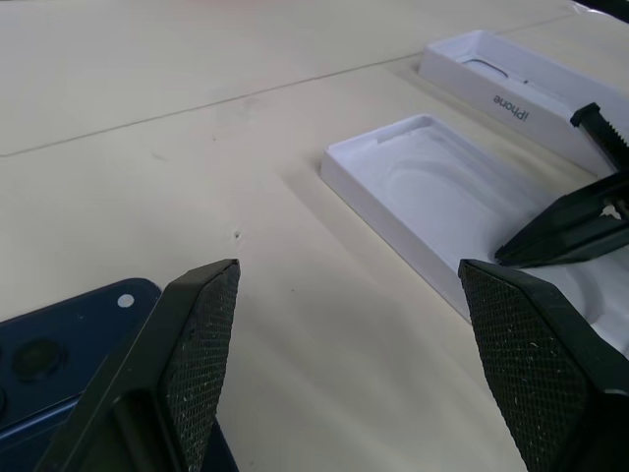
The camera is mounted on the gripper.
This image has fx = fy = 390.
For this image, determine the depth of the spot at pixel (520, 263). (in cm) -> 19.6 cm
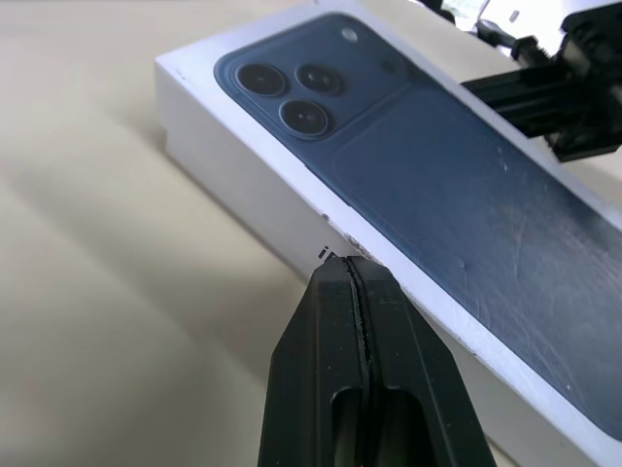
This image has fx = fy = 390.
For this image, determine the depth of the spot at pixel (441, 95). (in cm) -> 14.1 cm
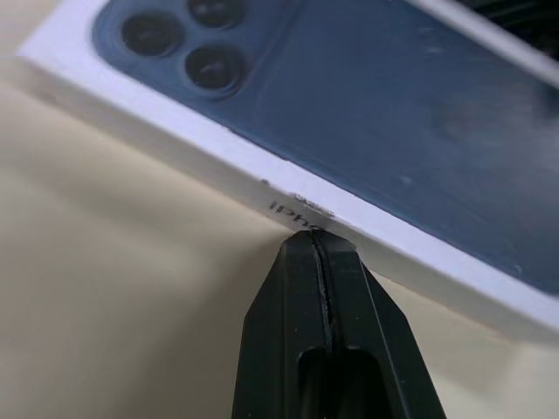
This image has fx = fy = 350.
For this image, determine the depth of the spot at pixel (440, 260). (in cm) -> 8.4 cm
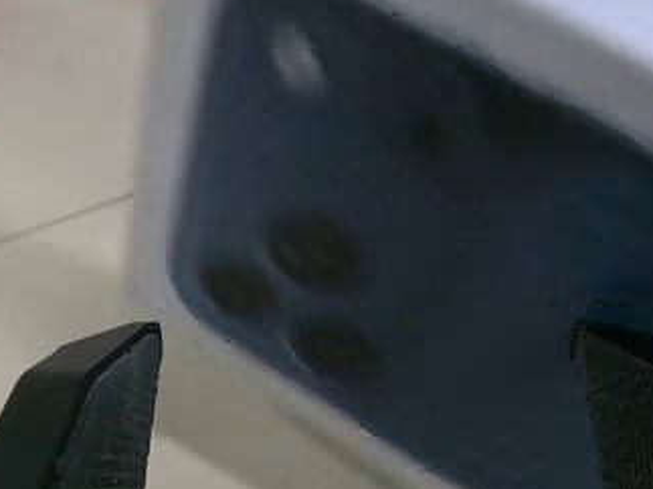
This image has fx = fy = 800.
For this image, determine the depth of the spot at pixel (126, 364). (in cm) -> 8.9 cm
